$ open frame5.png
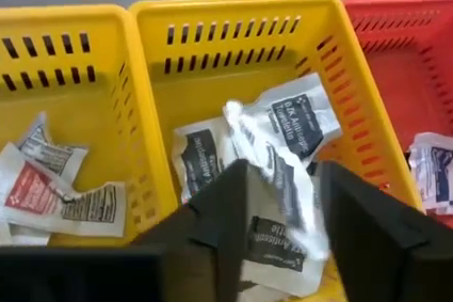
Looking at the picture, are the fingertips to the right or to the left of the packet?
right
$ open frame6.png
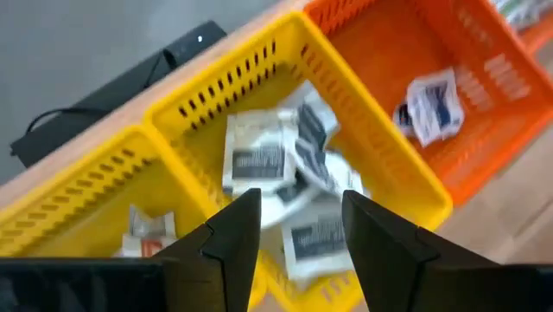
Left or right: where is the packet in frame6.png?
right
